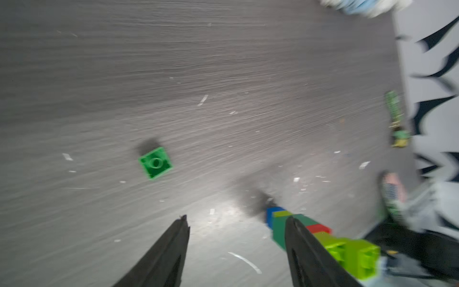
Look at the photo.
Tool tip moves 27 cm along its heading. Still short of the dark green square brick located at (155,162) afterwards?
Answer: No.
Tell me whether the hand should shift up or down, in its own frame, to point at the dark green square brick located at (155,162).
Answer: Down.
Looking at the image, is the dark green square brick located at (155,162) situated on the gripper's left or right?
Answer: Left.
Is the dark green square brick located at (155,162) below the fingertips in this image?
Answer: No.
